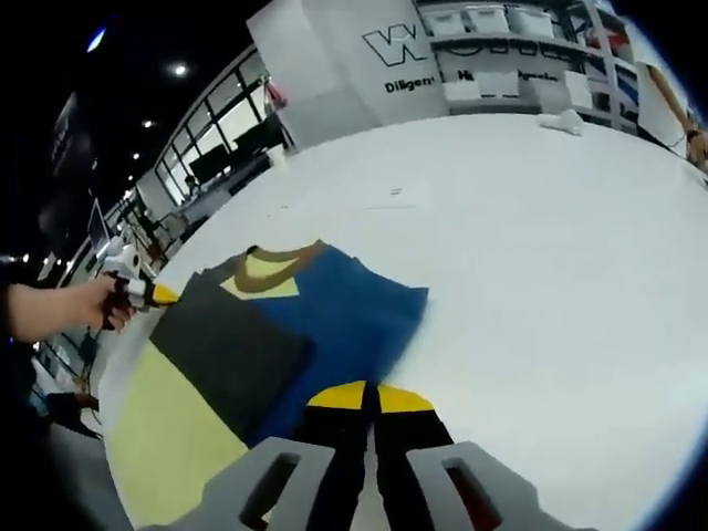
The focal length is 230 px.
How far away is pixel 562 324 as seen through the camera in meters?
0.103

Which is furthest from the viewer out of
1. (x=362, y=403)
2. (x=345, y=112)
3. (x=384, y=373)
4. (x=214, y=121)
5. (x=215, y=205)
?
(x=214, y=121)

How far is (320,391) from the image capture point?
4.86 inches

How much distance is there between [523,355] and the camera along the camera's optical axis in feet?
0.338

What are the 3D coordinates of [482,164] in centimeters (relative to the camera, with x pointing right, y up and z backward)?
(16.3, 16.1, -27.6)

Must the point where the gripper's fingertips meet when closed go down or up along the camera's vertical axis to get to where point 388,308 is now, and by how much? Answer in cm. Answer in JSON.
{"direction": "up", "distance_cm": 3.6}

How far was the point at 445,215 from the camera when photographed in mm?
215

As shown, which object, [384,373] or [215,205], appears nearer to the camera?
[384,373]

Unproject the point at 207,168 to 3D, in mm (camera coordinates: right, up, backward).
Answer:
(-1906, 1290, -2074)

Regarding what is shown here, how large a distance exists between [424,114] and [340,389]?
98.56 inches

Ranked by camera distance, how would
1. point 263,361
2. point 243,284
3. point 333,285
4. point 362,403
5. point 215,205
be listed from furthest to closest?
point 215,205, point 243,284, point 333,285, point 263,361, point 362,403

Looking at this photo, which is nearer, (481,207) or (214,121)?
(481,207)

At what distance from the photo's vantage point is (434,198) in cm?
24.4

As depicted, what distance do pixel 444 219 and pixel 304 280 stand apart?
0.465ft

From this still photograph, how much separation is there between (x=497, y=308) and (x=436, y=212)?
0.125m

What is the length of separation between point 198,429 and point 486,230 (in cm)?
30.1

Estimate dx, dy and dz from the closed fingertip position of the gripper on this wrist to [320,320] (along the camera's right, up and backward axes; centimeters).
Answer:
(-4.5, 2.5, -3.5)

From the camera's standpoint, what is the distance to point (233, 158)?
7.626 feet

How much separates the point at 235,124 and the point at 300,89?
6.497 feet

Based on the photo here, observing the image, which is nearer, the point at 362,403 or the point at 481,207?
the point at 362,403

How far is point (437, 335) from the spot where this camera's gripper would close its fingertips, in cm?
3.7

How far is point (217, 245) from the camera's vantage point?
1.320 feet

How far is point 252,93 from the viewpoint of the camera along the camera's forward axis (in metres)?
2.403

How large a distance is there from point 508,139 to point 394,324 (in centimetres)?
43.4

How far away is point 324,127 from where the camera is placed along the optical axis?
94.8 cm

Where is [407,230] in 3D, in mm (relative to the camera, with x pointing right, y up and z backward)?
(37, 44, -216)

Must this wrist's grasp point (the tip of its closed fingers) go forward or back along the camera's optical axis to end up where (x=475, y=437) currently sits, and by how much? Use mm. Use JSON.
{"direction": "back", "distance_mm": 43}
